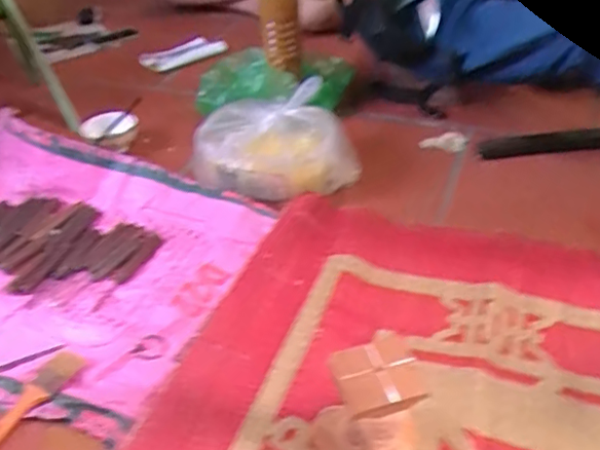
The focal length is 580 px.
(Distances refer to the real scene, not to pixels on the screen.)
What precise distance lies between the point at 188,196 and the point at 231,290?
0.223 m

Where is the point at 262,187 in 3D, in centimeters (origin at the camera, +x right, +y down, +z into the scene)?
(-6.4, -6.4, 99.0)

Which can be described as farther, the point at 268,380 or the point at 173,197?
the point at 173,197

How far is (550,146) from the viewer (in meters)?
1.088

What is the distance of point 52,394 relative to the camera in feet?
2.433

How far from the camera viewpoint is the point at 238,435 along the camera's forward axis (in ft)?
2.261

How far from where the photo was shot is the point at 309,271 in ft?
2.927

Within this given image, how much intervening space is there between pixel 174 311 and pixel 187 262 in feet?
0.342

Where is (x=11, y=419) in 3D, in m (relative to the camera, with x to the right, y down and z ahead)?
(-0.356, 0.240, 0.720)

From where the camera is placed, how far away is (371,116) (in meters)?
1.191

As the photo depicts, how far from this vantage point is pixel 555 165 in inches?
42.12

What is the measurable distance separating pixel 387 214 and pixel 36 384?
0.592m

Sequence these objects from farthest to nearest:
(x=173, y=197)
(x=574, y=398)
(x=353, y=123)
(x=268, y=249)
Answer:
1. (x=353, y=123)
2. (x=173, y=197)
3. (x=268, y=249)
4. (x=574, y=398)

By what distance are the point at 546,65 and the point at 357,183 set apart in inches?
15.15

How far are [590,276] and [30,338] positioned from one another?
808mm

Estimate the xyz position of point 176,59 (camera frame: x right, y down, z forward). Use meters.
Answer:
(-0.304, -0.408, 1.434)

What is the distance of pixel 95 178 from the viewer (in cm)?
105.5

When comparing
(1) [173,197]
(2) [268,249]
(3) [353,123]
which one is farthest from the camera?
(3) [353,123]

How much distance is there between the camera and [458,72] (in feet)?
3.629

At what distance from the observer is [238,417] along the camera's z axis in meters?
0.710

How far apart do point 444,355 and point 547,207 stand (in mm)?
394

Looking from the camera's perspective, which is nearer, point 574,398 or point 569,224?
point 574,398

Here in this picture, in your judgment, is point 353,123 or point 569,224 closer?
point 569,224
